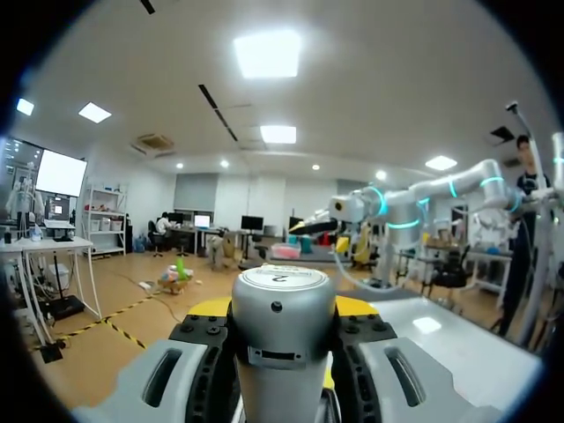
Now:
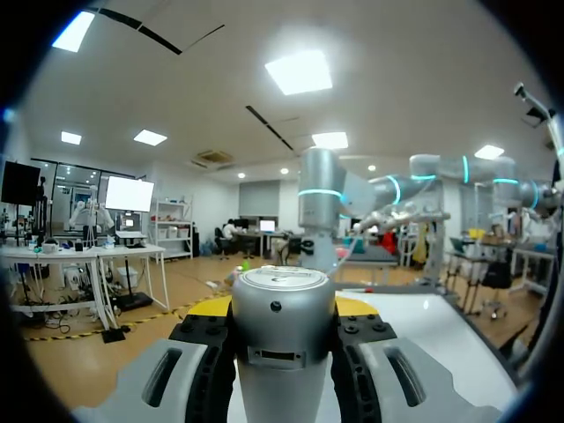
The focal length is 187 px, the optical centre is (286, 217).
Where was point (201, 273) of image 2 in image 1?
[134, 272]
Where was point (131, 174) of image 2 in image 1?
[71, 154]
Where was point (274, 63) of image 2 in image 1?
[244, 38]
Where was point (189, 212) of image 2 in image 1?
[124, 203]
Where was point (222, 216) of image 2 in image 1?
[156, 208]
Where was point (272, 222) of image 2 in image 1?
[207, 217]
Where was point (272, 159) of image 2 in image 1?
[214, 150]
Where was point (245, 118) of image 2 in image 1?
[195, 100]
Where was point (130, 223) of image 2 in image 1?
[59, 210]
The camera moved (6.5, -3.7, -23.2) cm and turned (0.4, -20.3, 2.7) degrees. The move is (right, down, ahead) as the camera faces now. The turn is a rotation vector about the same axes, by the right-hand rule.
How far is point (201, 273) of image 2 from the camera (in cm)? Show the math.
Match in image 1: (134, 272)
Lens distortion: too large to triangulate
Depth by eye ≈ 328.0 cm
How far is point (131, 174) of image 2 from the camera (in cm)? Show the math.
Match in image 1: (71, 154)
Lens distortion: too large to triangulate
Depth by eye ≈ 394.7 cm
